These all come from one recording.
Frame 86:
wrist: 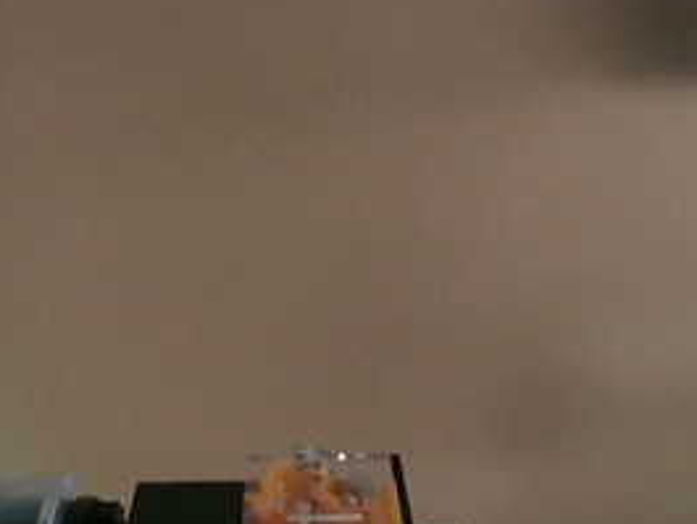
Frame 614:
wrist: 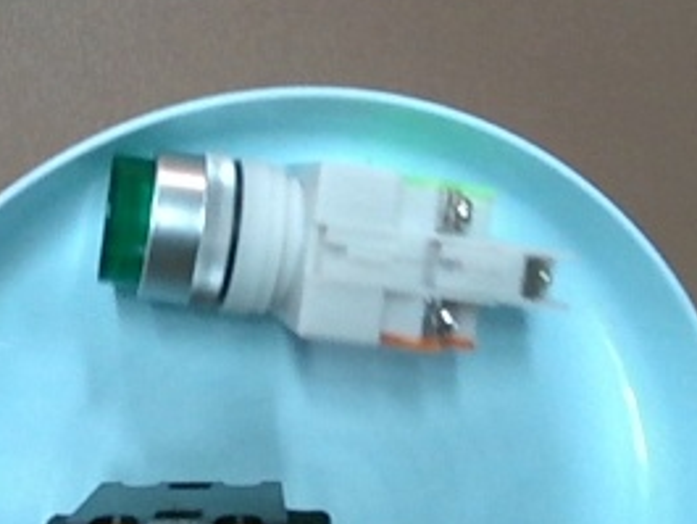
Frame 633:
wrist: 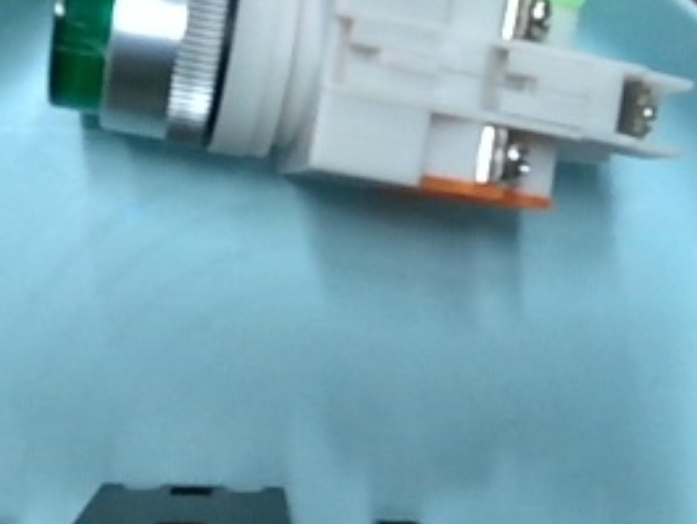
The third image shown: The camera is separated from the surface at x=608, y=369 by 173 millimeters.
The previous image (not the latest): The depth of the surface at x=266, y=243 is 177 millimeters.
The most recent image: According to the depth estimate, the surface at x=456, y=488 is 170 millimeters from the camera.
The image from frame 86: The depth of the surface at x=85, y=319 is 430 millimeters.
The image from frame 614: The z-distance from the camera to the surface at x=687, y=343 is 216 millimeters.
